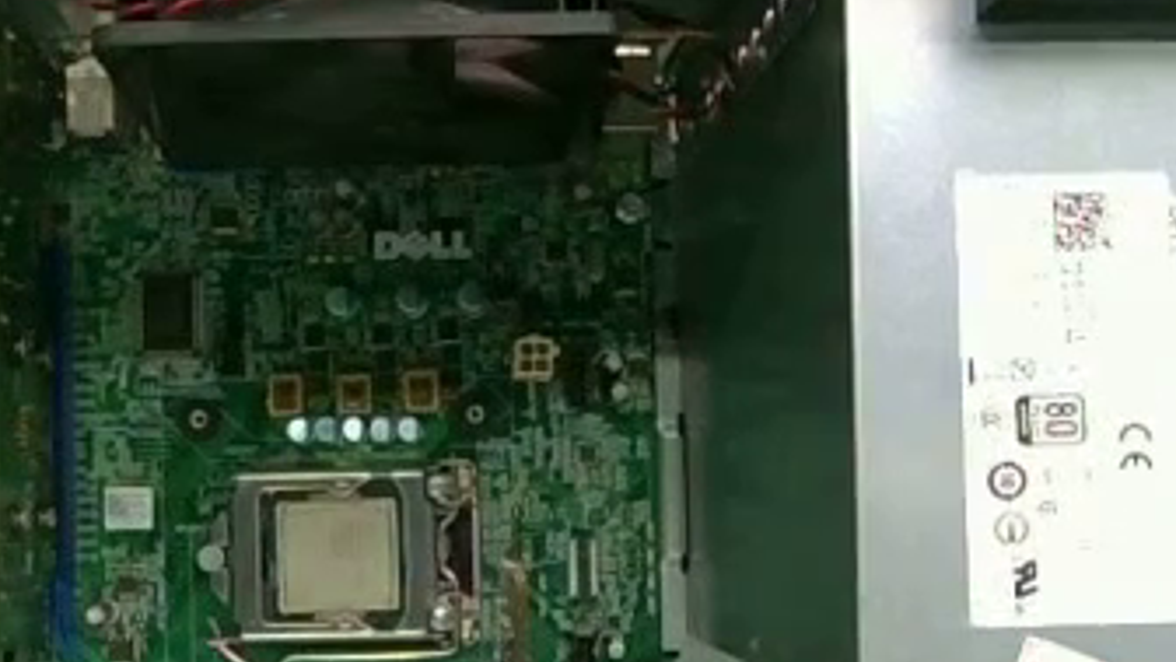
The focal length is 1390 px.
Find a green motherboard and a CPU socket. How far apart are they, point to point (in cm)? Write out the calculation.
Green motherboard: at (166, 471), depth ≈ 37.6 cm
CPU socket: at (351, 558), depth ≈ 37.1 cm
Offset in the image plane ≈ 5.6 cm
Depth offset = 37.6 - 37.1 = 0.5 cm
Distance = sqrt(offset in the image plane^2 + depth offset^2) = sqrt(5.6^2 + 0.5^2) = 5.6 cm
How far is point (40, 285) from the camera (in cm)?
35.2
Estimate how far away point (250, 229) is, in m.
0.378
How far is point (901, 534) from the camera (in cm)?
23.7
